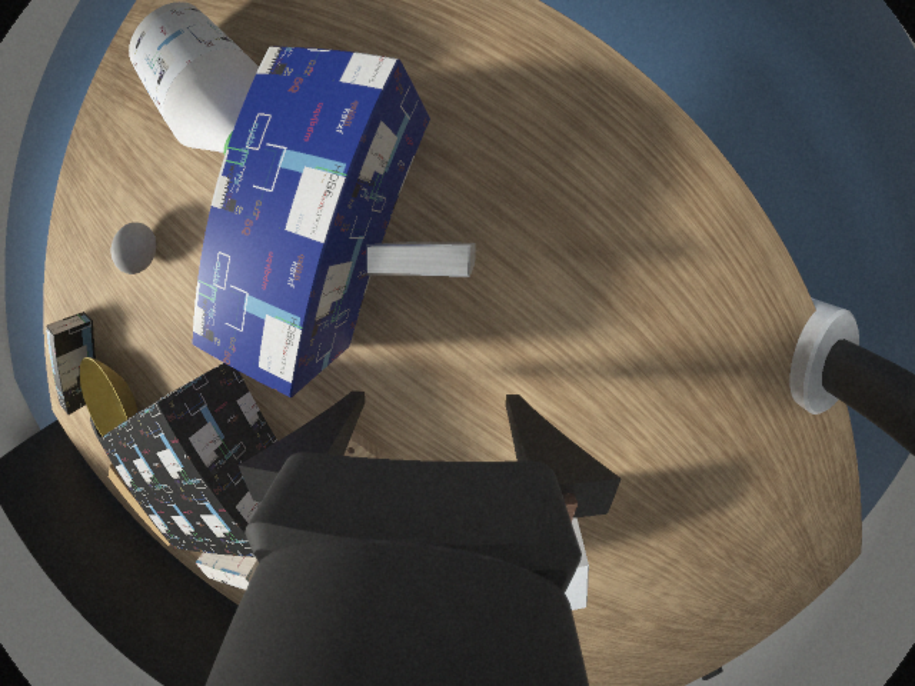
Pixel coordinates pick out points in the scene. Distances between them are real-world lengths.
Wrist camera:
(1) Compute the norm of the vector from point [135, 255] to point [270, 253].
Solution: 17 centimetres
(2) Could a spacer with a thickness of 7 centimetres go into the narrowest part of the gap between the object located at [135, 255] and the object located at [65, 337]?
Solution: yep
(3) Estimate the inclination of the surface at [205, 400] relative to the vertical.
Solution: 0 degrees
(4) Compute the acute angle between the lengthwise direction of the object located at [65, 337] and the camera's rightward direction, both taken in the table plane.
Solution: 67 degrees
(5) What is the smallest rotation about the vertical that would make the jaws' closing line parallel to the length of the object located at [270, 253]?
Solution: 70 degrees
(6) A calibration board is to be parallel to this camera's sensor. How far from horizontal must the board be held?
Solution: 18 degrees
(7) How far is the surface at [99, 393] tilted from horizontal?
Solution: 44 degrees
